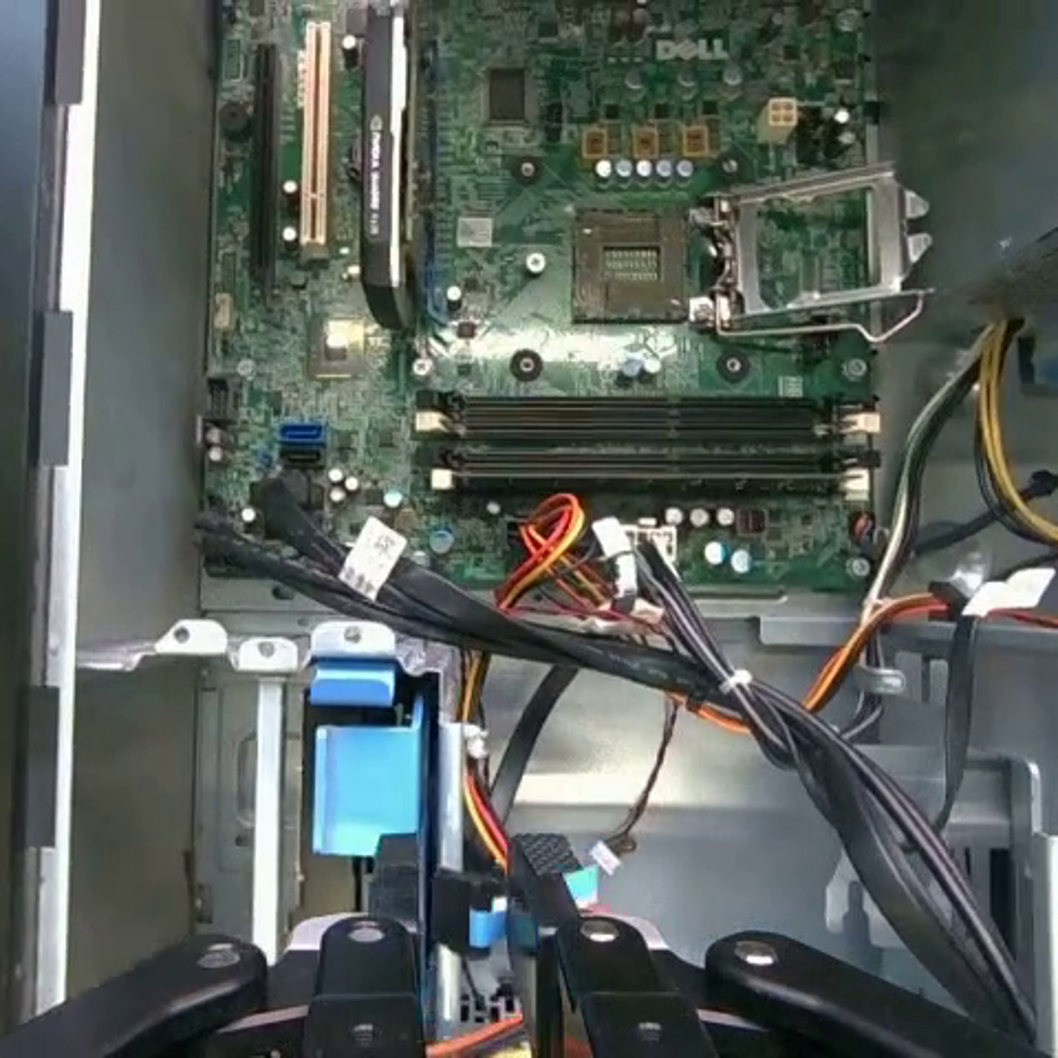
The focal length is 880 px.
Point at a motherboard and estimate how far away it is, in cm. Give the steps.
Pixel: (477, 197)
Endpoints: (211, 281), (852, 297)
Size in pixels = √((852 - 211)² + (297 - 281)²) = 641 px
Actual size ≈ 23.0 cm
Distance from the camera = focal length · actual size / size in pixels = 880 · 23.0 / 641 = 31.6 cm
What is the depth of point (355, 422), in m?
0.326
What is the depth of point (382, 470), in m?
0.324
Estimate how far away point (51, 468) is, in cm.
17.6
